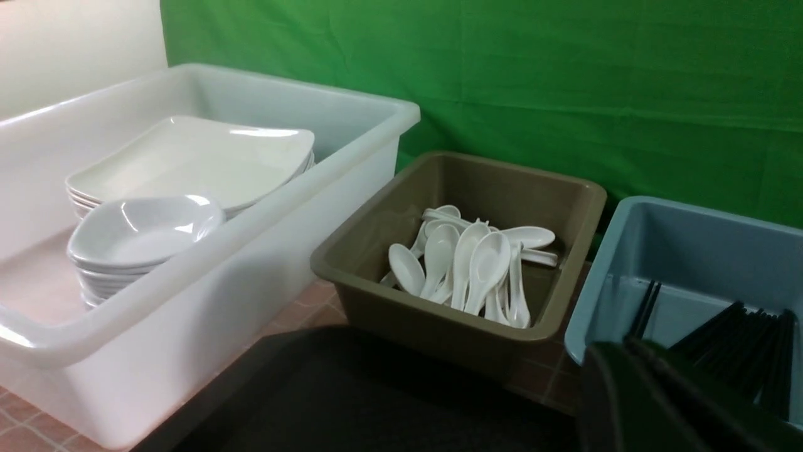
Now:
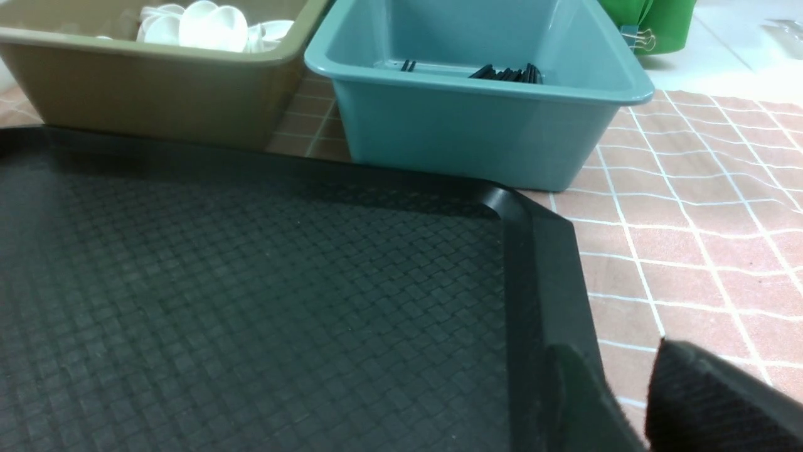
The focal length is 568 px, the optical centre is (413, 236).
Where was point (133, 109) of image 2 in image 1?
[418, 337]
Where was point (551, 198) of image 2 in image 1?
out of view
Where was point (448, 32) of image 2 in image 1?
[700, 265]
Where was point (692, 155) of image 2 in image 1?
out of view
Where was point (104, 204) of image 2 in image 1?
[385, 419]
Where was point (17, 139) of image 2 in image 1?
[330, 338]
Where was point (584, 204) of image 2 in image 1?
out of view
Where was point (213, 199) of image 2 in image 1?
[466, 432]
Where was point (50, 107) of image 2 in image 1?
[358, 320]
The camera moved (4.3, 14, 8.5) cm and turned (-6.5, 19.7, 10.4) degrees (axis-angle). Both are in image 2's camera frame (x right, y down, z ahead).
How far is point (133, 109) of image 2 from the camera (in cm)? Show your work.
Same point in image 1: (418, 337)
Lens distortion: small
With the camera's turn undone = (418, 337) rotated by (6.5, -19.7, -10.4) degrees = (231, 291)
Shift in y = 291 - 109 = 182 px
Pixels from centre = 291 - 236 = 55 px
Depth = (focal length · move down - pixels from centre · move ahead) / shift = (568 · 14 - 55 · 8.5) / 182 = (7952 - 467.5) / 182 = 7484.5 / 182 = 41.1 cm
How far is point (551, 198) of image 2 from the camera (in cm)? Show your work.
Same point in image 1: out of view, so can't triangulate
Depth ≈ 44.9 cm
